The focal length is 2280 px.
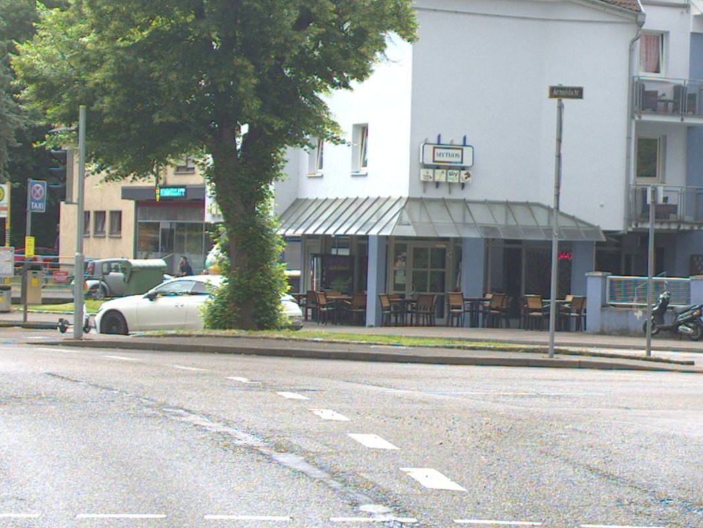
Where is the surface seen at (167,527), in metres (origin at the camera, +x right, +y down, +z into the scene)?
(-0.99, 1.42, 12.36)

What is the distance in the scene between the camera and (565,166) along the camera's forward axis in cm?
6045

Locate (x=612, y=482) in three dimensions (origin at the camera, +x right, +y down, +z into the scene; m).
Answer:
(1.82, 1.51, 15.80)

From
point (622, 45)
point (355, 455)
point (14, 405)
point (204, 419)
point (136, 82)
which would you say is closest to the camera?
point (355, 455)

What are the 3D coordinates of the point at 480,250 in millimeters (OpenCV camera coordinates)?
(3603, -376, 63691)

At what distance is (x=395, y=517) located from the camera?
13111 mm

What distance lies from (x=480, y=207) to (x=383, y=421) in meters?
38.7

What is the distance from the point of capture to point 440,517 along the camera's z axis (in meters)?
13.1

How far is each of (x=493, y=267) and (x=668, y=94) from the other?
7171mm

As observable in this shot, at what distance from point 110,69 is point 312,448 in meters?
24.1

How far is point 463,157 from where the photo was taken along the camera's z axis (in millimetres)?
58991

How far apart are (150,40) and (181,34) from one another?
360 centimetres

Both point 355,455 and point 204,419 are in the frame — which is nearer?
point 355,455

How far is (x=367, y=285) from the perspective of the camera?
6568cm

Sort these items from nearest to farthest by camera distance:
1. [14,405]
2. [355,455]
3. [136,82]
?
[355,455], [14,405], [136,82]

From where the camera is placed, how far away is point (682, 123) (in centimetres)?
6103

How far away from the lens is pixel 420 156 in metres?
59.2

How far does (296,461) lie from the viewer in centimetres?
1669

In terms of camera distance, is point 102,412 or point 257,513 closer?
point 257,513

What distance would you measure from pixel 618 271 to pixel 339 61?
15395 millimetres

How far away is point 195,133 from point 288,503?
1084 inches

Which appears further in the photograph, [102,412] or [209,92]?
[209,92]

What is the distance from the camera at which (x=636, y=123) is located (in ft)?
199
